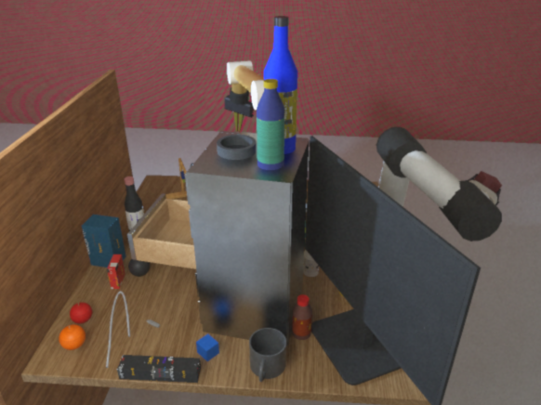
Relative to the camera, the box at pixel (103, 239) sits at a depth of 57.4 in.
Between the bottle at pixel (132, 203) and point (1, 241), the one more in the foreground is point (1, 241).
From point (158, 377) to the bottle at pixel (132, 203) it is 25.0 in.
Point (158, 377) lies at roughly 44.9 in from the camera.
